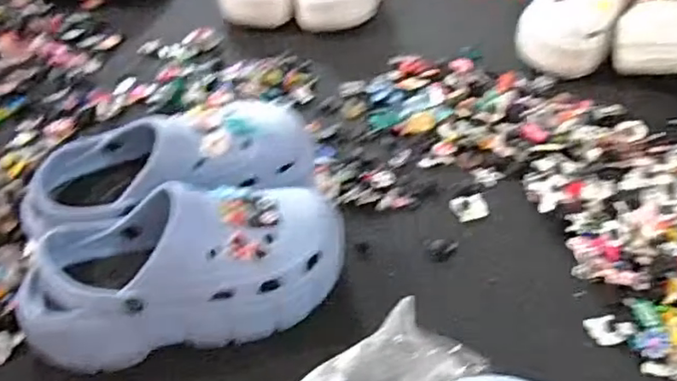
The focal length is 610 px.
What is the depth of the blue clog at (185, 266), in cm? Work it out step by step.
Edges: (15, 308), (346, 237)
Real span ~ 27.9 cm
Span in pixels = sqrt((346 - 15)**2 + (308 - 237)**2) = 339 px
Depth = focal length * real span / span in pixels = 610 * 27.9 / 339 = 50.2 cm
